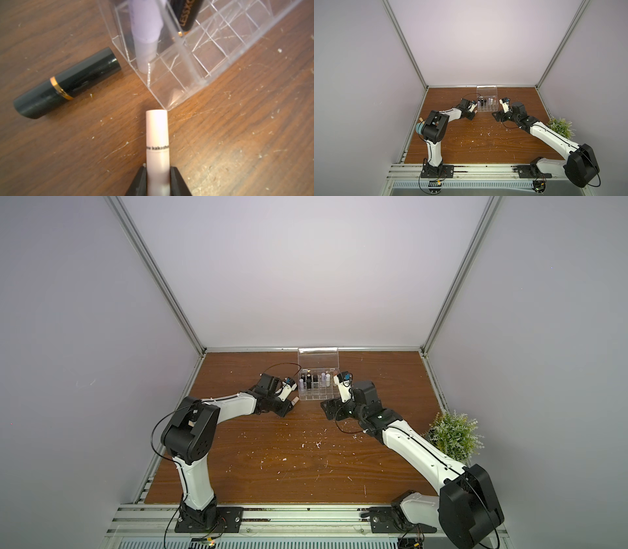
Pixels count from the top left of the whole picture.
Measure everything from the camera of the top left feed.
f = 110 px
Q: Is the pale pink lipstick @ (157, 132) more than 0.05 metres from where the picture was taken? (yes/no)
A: yes
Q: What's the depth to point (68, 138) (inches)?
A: Its depth is about 4 inches.
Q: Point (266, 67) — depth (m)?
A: Somewhere near 0.14 metres.
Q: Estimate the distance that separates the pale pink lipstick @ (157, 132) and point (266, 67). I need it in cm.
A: About 15 centimetres apart.
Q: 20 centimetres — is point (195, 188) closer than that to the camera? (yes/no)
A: yes
